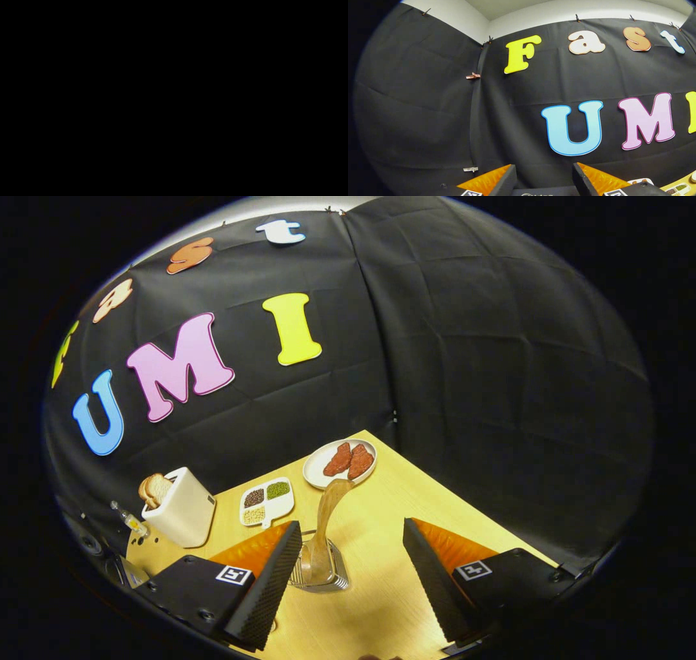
Operator: At what distance from the camera does the point at (567,153) appear? I need it in cm. Digits only.
Robot: 54.9
Operator: What is the depth value of the point at (464,107)? I need it in cm. Digits only.
Robot: 82.1
Operator: Relative to the camera, is the point at (448,90) nearer than the point at (592,137)?
Robot: no
